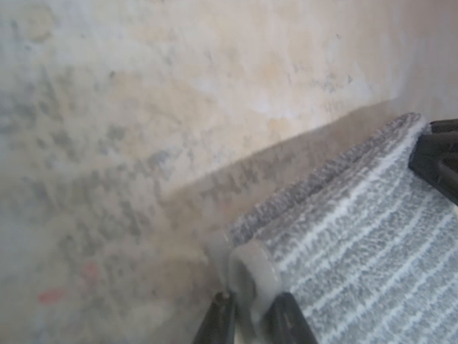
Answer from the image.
Prompt: how far should the hand go to the side and up or down to be in front of the cloth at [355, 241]
Measure in centimetres.
Response: 4.7 cm to the right / 0.5 cm up

Prompt: What forward distance along the tool axis separates the fingertips from the cloth in centimetres?
Response: 1.9 cm

